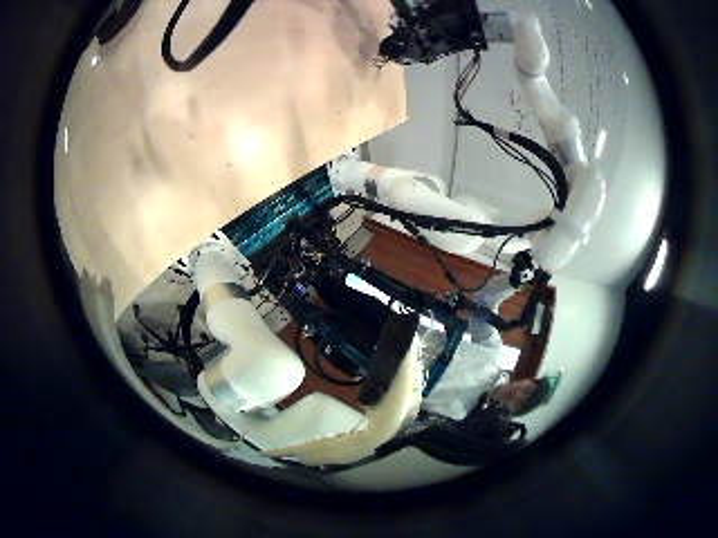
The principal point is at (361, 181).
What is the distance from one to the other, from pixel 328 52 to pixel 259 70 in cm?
18.6

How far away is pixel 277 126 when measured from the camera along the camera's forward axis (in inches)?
12.41

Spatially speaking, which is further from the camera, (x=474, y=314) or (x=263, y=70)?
(x=474, y=314)

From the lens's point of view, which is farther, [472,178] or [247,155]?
[472,178]

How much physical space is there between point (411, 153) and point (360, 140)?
0.880 metres

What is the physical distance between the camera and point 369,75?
0.481 m

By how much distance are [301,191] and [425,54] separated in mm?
480

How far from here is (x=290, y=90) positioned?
314 millimetres

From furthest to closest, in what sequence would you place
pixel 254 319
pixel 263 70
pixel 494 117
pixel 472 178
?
1. pixel 472 178
2. pixel 494 117
3. pixel 263 70
4. pixel 254 319

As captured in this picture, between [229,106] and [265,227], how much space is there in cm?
30.1

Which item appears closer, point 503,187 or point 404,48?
point 404,48

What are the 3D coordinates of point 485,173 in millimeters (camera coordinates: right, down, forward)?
(845, -56, 994)

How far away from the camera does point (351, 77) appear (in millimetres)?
430

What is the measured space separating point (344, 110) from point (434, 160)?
968 mm

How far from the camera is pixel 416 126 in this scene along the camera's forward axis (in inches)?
46.09

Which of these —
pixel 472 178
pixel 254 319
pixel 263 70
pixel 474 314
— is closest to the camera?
pixel 254 319

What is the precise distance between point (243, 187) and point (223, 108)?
0.152m

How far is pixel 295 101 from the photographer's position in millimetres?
330

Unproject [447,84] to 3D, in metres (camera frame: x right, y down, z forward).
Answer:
(0.530, -0.604, 0.884)

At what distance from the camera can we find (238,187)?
282 millimetres

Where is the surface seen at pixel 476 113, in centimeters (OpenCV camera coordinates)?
(69.7, -41.7, 85.8)

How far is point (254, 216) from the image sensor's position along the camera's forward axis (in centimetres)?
36.6

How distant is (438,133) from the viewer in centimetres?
108.9
